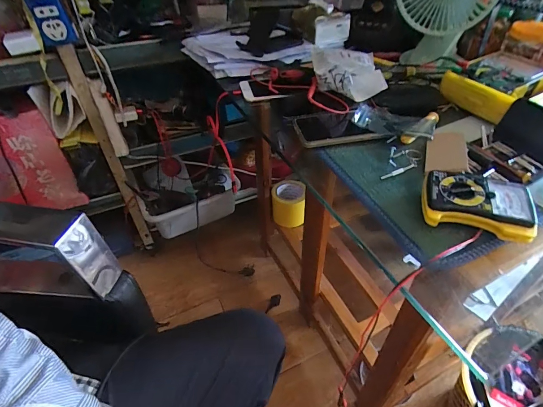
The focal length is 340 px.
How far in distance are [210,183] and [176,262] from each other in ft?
0.99

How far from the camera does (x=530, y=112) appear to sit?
481mm

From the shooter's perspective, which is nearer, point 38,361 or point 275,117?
point 38,361

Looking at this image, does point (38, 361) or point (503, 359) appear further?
point (503, 359)

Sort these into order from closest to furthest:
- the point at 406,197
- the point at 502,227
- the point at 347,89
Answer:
the point at 502,227, the point at 406,197, the point at 347,89

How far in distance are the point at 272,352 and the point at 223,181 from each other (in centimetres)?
64.4

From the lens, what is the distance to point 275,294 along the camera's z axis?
1071 mm

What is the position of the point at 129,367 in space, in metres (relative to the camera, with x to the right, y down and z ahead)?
(-0.192, 0.224, 0.472)

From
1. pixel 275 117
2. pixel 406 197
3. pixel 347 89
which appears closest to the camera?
pixel 406 197

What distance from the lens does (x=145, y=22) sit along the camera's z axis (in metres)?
0.85

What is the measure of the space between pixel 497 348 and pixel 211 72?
33.34 inches

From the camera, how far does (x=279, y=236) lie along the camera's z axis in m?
1.11

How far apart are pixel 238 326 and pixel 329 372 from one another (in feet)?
1.59

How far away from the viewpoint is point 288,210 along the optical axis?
1.01 metres

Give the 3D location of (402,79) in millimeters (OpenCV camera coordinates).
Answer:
(260, -245, 653)

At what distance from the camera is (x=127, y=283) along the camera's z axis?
54.6 cm

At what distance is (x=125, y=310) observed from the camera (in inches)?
21.31

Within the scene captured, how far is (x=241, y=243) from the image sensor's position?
126.5cm

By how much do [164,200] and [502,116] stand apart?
35.53 inches

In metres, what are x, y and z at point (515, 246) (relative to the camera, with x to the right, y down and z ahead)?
(0.272, 0.048, 0.361)

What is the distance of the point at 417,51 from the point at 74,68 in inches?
28.75

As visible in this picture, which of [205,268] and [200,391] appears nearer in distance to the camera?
[200,391]

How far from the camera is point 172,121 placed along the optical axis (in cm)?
104.4
